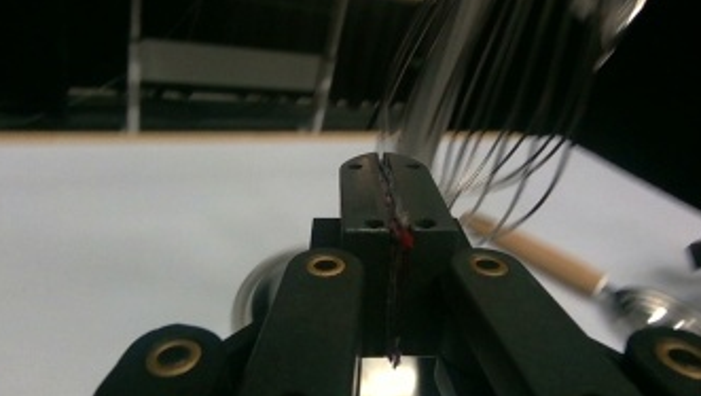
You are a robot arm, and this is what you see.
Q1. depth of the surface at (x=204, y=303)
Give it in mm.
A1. 268 millimetres

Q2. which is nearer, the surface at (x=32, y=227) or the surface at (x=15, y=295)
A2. The surface at (x=15, y=295)

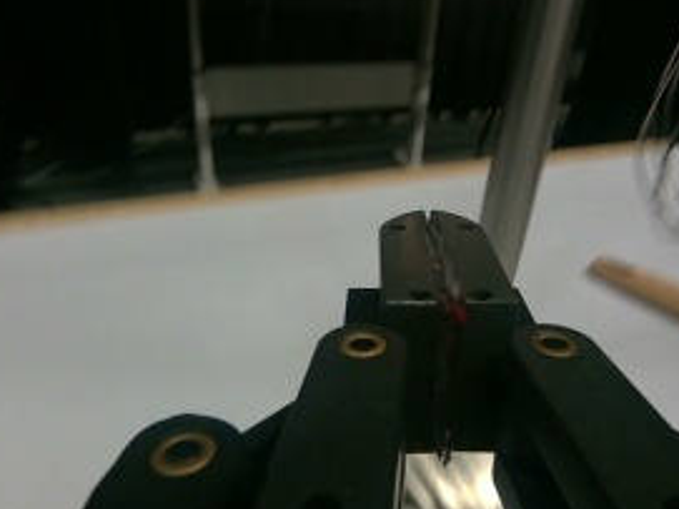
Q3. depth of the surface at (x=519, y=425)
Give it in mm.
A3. 75 millimetres

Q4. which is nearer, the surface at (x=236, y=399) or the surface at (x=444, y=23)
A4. The surface at (x=236, y=399)

